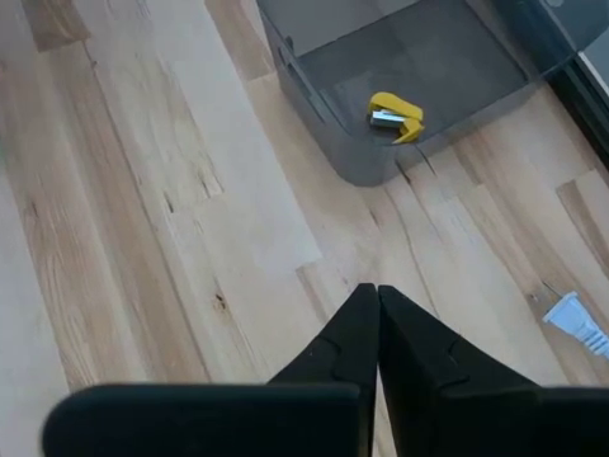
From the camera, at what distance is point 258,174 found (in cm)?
30.1

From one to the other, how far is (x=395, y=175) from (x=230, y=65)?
15.5cm

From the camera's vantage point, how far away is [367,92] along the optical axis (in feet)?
1.043

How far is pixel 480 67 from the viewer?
32.3 cm

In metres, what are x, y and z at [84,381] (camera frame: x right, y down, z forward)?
(-0.134, 0.094, 0.263)

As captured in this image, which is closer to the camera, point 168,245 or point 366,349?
point 366,349

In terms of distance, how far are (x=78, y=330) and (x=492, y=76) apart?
35.3 centimetres

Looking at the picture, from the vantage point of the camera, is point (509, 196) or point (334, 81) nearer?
point (509, 196)

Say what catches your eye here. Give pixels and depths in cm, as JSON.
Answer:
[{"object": "white plug", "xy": [579, 323], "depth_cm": 24.5}, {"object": "small yellow stapler", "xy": [395, 117], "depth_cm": 29.3}]

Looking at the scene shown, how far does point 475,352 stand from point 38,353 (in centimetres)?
28.5

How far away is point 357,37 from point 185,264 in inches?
8.73

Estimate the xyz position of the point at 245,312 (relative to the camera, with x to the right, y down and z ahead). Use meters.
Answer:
(-0.038, 0.055, 0.273)

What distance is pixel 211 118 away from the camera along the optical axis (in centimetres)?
31.4

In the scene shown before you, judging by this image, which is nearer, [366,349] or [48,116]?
[366,349]

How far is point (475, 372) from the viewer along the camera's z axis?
60mm

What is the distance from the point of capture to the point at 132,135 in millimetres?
311

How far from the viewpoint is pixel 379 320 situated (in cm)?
8.3

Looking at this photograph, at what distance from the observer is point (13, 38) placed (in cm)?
33.5
